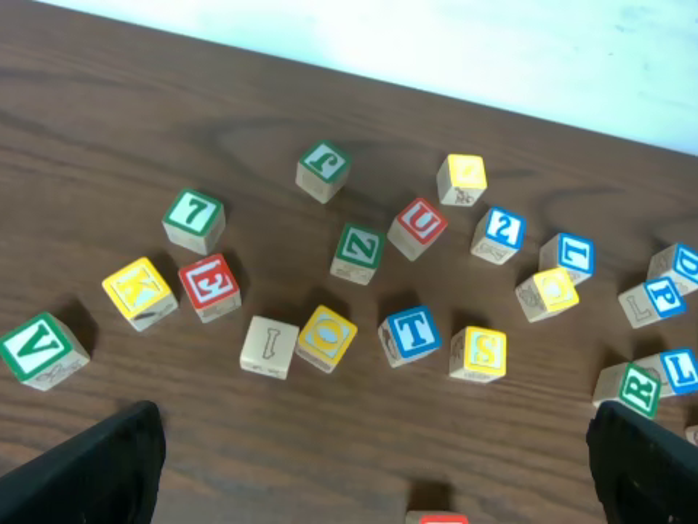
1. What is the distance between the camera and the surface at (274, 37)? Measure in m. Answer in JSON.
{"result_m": 0.410}
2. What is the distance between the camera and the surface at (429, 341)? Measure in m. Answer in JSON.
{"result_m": 0.311}
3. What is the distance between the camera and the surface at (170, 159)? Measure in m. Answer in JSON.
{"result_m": 0.367}
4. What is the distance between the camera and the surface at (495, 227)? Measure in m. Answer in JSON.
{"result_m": 0.355}
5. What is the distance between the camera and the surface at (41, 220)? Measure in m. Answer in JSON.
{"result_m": 0.333}
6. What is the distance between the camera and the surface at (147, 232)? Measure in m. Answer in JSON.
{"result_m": 0.341}
